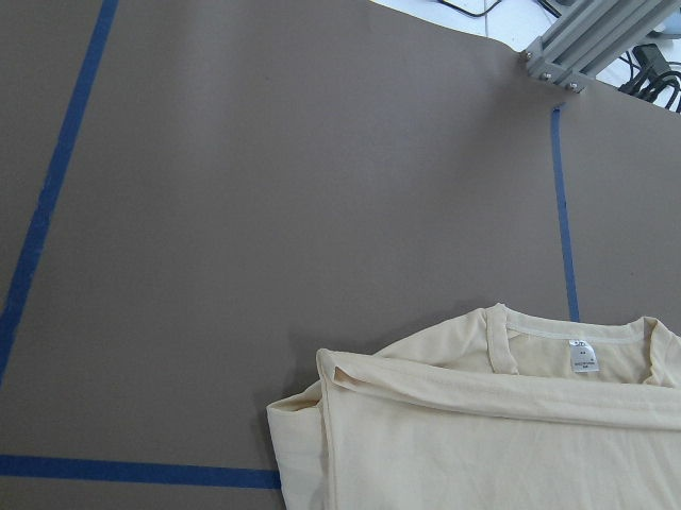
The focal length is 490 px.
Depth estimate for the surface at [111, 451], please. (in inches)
around 10.6 in
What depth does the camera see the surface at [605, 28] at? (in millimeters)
around 429 mm
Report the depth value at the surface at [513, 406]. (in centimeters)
around 35.9 cm
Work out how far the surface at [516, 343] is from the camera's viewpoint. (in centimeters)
around 38.2 cm
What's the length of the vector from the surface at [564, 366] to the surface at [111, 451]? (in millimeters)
around 325 mm
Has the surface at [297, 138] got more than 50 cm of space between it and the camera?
nope
